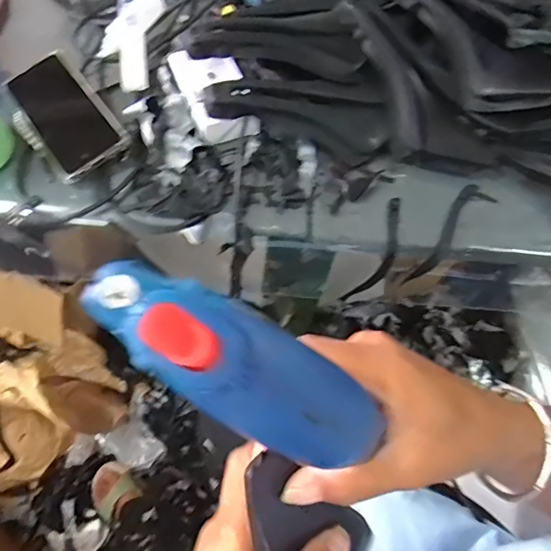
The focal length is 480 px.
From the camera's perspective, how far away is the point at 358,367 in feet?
0.716

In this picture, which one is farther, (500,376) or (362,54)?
(500,376)

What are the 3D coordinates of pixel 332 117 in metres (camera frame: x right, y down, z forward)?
(0.061, -0.171, 0.516)

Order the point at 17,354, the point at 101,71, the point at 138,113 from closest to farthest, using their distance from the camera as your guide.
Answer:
1. the point at 138,113
2. the point at 101,71
3. the point at 17,354

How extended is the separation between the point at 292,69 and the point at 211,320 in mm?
457

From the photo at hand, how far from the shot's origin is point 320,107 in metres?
0.520

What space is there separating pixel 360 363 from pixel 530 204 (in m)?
0.391

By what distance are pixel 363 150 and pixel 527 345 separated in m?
0.828

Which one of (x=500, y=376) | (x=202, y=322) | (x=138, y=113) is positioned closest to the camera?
(x=202, y=322)

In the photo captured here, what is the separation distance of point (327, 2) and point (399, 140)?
0.589 ft

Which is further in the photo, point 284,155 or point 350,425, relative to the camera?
point 284,155

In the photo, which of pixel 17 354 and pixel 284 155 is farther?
pixel 17 354

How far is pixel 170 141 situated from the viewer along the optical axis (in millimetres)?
511

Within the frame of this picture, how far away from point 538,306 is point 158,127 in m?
0.959

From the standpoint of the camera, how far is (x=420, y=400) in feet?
0.720

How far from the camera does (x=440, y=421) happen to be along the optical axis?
0.221 metres

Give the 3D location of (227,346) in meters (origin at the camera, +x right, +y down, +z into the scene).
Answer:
(-0.015, 0.021, 0.146)

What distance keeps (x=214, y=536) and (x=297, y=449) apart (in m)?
0.084

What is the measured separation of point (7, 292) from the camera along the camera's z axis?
1.116 metres

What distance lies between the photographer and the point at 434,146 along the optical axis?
1.701 ft

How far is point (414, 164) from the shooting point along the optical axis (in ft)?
1.741

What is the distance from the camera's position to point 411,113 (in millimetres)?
523

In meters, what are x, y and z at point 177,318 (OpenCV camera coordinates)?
(-0.029, 0.013, 0.144)
